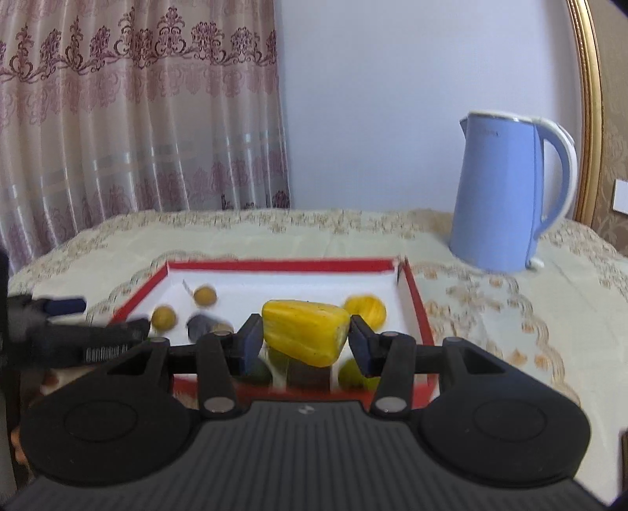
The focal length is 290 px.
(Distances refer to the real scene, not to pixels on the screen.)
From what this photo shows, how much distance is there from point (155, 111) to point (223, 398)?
44.46 inches

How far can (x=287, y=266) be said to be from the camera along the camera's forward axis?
0.36 metres

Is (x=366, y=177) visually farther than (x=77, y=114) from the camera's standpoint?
Yes

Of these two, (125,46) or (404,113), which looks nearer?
(125,46)

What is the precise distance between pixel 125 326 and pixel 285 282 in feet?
0.69

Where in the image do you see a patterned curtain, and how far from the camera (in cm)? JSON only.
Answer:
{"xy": [137, 118], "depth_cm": 85.0}

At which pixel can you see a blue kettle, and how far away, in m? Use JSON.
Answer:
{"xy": [506, 193], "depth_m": 0.333}

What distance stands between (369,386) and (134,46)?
1.17m

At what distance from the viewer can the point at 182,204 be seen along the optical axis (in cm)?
104.0

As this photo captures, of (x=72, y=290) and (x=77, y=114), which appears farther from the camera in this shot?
(x=77, y=114)

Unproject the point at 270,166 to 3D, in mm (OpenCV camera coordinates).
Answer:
(-169, -401, 1373)

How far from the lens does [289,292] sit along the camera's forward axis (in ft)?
1.16

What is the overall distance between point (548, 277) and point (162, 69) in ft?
4.01

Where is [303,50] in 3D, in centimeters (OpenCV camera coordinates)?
(-0.9, -89.1, 109.7)

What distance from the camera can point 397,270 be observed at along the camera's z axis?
34.4 cm

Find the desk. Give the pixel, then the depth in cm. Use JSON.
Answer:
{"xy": [491, 299], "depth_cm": 30.9}

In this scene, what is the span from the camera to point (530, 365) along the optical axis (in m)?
0.20

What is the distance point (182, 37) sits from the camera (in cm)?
80.6

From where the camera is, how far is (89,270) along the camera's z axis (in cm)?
44.1

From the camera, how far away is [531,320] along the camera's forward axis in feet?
0.85
